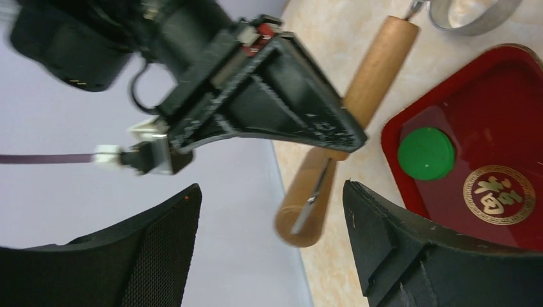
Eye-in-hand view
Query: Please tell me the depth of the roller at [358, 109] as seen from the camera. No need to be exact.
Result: Approximately 6 inches.
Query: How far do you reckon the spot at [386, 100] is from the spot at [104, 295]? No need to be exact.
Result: Approximately 15 inches.
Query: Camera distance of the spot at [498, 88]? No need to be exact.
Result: Approximately 10 inches.
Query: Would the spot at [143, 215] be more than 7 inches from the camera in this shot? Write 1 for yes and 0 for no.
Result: 0
